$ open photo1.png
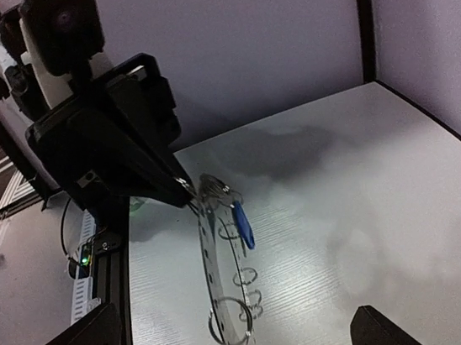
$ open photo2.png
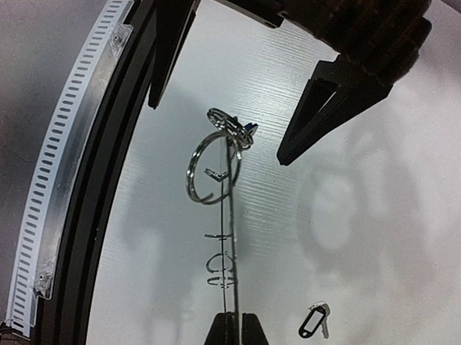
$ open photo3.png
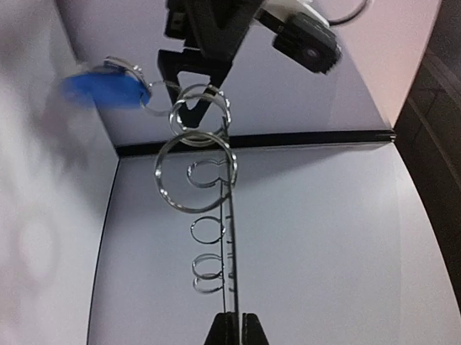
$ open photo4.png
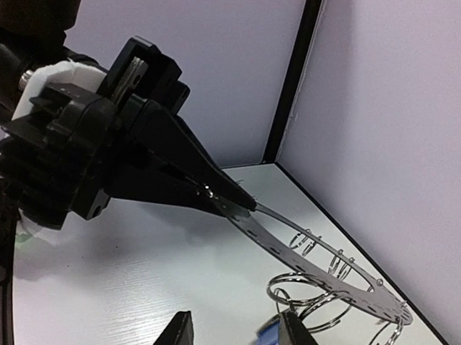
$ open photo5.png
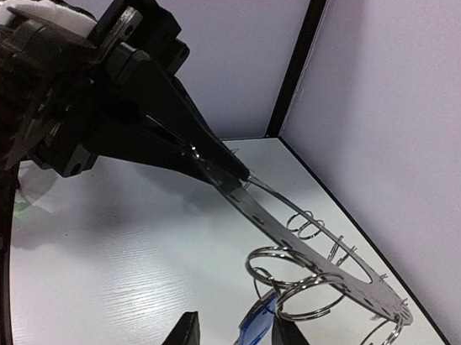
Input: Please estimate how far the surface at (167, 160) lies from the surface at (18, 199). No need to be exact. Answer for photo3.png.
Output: 22 inches
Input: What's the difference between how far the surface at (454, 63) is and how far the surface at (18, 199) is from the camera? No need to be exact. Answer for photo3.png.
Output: 75 inches
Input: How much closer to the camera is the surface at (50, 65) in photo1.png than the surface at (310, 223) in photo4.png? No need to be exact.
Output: 22 inches
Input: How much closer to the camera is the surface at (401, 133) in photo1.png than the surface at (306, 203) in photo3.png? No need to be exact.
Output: 10 inches
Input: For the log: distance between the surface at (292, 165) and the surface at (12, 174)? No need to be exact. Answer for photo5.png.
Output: 27 inches
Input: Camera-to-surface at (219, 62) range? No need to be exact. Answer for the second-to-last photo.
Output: 28 inches
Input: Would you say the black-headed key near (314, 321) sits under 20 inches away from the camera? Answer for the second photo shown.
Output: yep
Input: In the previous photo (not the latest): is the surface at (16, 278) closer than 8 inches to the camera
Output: nope
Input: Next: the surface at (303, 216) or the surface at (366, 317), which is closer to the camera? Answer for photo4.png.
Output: the surface at (366, 317)
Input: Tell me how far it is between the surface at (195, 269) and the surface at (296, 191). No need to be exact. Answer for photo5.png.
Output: 13 inches
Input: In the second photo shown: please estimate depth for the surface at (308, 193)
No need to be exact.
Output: 14 inches
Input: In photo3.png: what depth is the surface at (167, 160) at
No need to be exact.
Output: 37 inches
